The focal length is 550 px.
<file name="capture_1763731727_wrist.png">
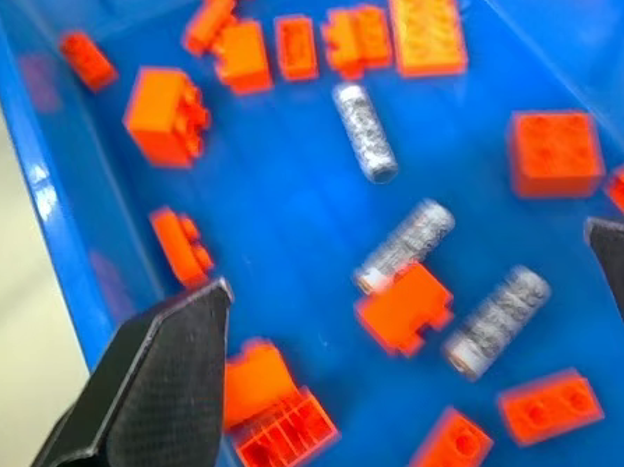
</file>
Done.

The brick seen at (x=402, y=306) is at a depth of 19.6 centimeters.
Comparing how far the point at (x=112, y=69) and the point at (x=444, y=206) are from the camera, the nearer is the point at (x=444, y=206).
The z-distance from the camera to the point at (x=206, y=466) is 8.4 centimeters.
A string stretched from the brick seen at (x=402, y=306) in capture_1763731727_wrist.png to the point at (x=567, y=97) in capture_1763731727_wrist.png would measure 12.1 centimeters.
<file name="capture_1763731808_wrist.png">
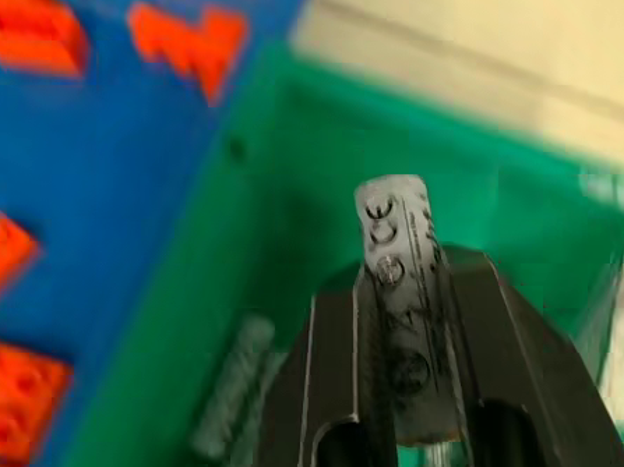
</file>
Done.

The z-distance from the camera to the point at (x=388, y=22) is 25.2 centimeters.
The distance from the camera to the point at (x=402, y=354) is 9.1 centimeters.
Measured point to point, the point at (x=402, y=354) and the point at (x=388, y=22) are 20.0 centimeters apart.
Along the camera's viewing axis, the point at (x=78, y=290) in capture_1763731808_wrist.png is 19.8 centimeters out.
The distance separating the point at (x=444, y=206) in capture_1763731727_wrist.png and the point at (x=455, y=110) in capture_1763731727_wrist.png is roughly 4.8 centimeters.
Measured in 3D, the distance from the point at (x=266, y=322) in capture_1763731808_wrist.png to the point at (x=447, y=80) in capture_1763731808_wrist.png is 13.8 centimeters.
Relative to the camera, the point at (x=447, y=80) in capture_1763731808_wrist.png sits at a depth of 24.8 centimeters.
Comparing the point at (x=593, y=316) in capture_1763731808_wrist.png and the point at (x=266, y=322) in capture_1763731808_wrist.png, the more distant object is the point at (x=266, y=322) in capture_1763731808_wrist.png.
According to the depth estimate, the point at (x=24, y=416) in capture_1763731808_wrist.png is 17.7 centimeters from the camera.
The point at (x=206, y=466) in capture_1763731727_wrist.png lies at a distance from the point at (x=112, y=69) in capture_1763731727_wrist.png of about 22.0 centimeters.
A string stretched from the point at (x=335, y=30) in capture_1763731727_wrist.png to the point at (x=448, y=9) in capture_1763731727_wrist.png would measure 5.3 centimeters.
